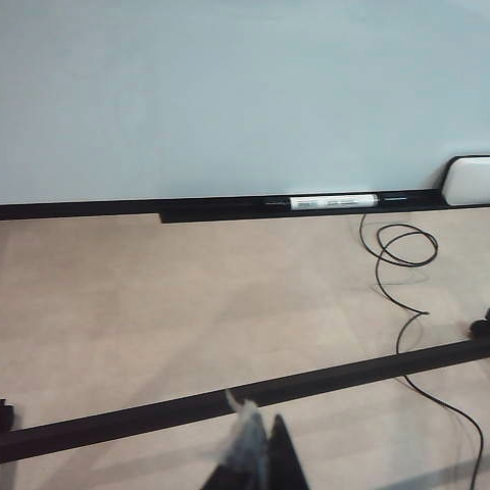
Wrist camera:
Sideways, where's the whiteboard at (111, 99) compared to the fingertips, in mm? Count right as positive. -166
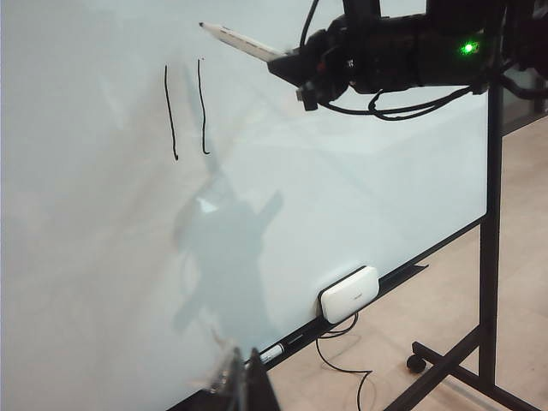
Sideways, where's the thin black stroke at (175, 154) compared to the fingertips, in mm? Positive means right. -126
